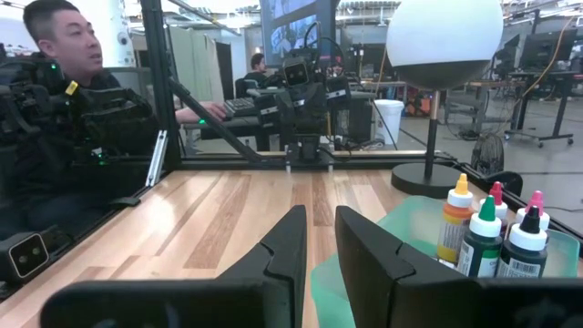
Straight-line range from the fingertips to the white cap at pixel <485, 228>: 27 cm.
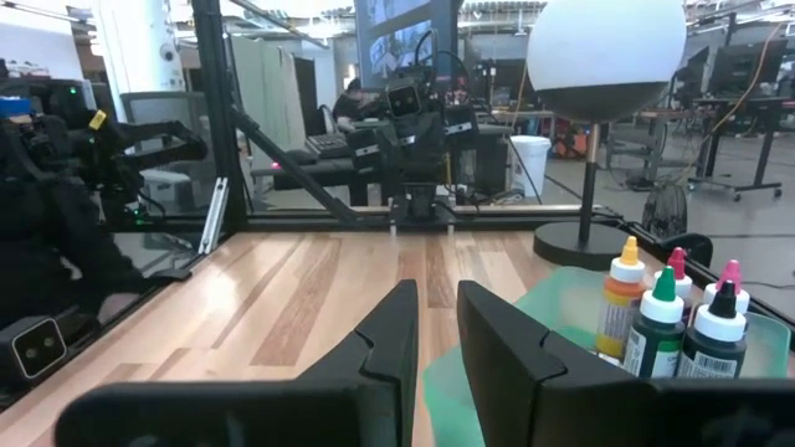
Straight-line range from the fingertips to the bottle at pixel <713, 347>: 28 cm.
